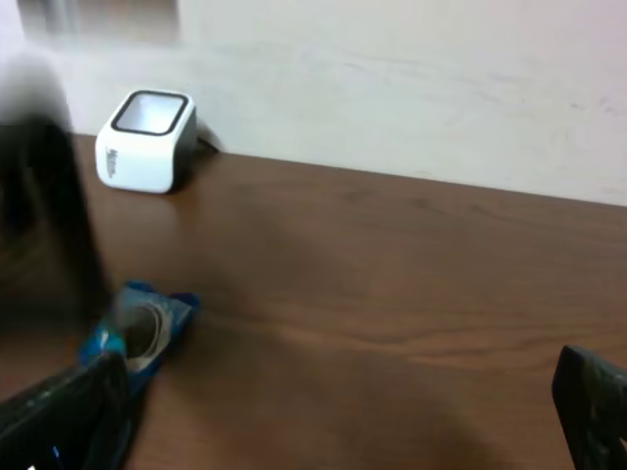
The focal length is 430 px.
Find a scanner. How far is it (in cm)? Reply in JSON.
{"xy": [146, 141], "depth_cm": 45.0}
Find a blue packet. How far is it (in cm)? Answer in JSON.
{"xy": [146, 325], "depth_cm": 26.9}
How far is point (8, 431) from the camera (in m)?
0.061
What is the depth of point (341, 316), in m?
0.346
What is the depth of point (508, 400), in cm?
29.3
